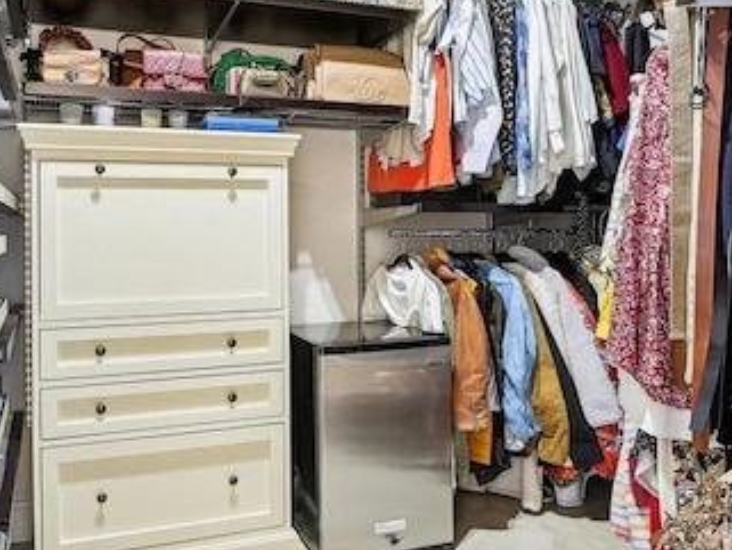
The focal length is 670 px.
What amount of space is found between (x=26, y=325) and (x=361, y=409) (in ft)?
3.62

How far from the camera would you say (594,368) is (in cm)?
243

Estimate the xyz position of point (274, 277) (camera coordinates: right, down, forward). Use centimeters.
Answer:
(-30, 0, 216)

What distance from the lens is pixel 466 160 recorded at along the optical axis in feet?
7.34

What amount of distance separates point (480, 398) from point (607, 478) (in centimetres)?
72

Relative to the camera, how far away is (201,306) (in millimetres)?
2051

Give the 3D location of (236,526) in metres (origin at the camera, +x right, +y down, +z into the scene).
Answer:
(-0.42, 0.78, 2.12)

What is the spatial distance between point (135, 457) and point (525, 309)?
55.3 inches

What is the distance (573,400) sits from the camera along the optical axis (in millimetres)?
2421

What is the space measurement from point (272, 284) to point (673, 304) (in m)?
1.16

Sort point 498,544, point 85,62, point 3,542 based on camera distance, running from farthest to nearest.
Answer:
point 498,544 > point 85,62 > point 3,542

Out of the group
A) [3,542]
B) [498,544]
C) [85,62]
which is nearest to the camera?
[3,542]

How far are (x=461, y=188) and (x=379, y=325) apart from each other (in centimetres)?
59

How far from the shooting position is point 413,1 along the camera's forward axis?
2.21 meters

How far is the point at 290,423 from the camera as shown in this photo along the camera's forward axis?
7.44 feet

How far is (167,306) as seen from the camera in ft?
6.59

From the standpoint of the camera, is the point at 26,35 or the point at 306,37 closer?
the point at 26,35

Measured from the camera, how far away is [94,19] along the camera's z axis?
2.21m

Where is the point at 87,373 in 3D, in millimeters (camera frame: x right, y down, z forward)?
(-820, 285, 1919)

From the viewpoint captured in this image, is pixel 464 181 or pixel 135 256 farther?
pixel 464 181

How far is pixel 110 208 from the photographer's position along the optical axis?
6.38 ft

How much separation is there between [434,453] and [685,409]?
33.8 inches
